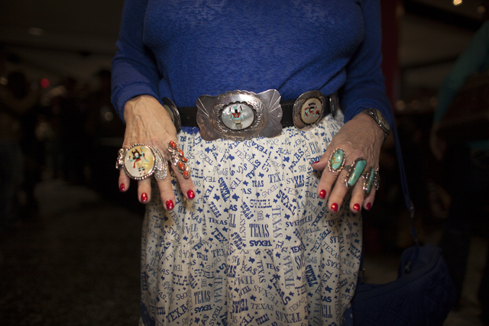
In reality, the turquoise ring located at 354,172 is 2.1 cm wide.
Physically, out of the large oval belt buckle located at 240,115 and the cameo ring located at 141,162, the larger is the large oval belt buckle.
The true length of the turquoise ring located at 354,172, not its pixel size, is 4.1 cm.
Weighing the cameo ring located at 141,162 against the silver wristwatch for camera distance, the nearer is the cameo ring.
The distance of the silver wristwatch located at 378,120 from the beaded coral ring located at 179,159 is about 28.9 cm.
